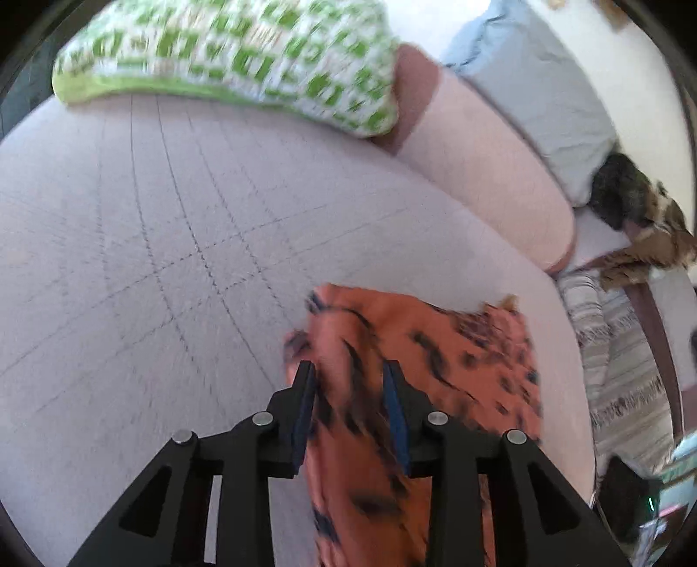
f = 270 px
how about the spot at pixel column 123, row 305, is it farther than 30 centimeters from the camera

no

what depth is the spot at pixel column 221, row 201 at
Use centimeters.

21.5 centimeters

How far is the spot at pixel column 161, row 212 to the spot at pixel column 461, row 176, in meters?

0.508 meters

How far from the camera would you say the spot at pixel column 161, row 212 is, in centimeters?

17.7 centimeters

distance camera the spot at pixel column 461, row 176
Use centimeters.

46.3 centimeters

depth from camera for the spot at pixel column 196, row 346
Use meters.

0.152 meters

